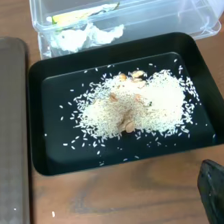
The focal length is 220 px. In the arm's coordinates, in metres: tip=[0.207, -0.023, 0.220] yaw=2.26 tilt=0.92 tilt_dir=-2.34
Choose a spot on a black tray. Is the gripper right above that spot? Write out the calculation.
Black tray: at (46, 162)
Going straight down, the gripper lands at: (109, 204)
Offset right in the image ≈ -0.091 m
Offset up in the image ≈ 0.057 m
Image right, in the arm's axes = (cos(yaw), sin(yaw)) = (cos(2.26), sin(2.26)) = (-0.636, 0.772)
Image up, in the arm's axes = (-sin(yaw), cos(yaw)) = (-0.772, -0.636)
Move = offset right × image right + offset up × image up = -0.091 × (-0.636, 0.772) + 0.057 × (-0.772, -0.636) = (0.014, -0.107) m
Goal = tip + move = (0.207, -0.023) + (0.014, -0.107) = (0.221, -0.130) m
Distance to move = √(0.014² + (-0.107)²) = 0.108 m
Lined up (within 0.02 m)? 0.108 ≥ 0.02, so no
